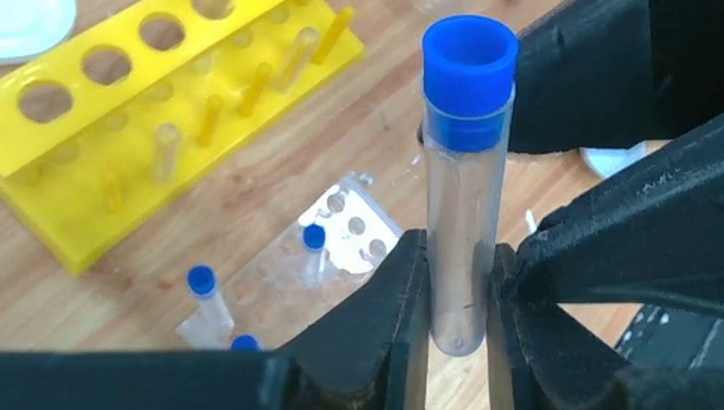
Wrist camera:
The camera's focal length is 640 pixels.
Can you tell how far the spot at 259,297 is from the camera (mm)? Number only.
402
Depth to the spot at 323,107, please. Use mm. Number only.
454
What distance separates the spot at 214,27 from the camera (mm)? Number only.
347
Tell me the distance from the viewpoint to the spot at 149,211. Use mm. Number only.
397
